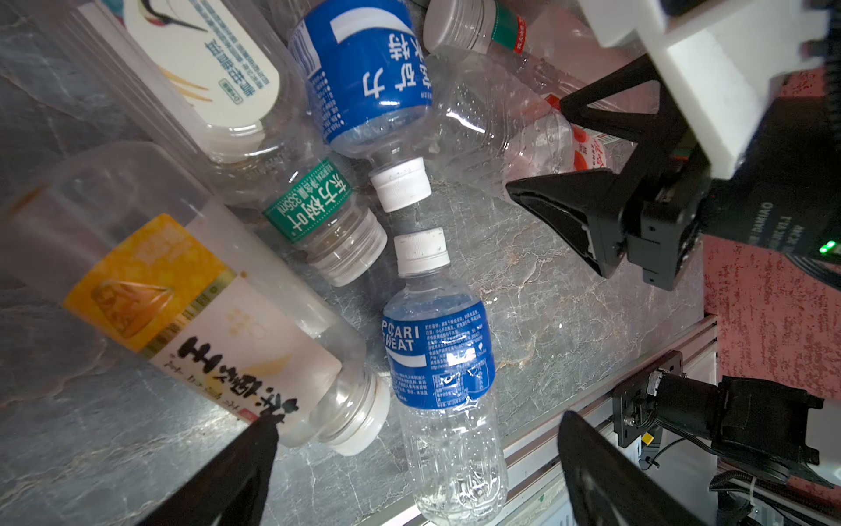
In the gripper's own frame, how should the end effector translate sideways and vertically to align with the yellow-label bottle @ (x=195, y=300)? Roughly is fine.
7cm left; 3cm up

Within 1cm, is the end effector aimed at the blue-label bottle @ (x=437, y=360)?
No

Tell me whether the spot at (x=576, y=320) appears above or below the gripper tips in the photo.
Above

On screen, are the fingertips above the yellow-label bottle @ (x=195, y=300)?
No

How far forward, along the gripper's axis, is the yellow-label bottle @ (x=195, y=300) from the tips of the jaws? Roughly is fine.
2cm

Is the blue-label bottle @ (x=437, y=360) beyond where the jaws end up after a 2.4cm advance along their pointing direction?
Yes

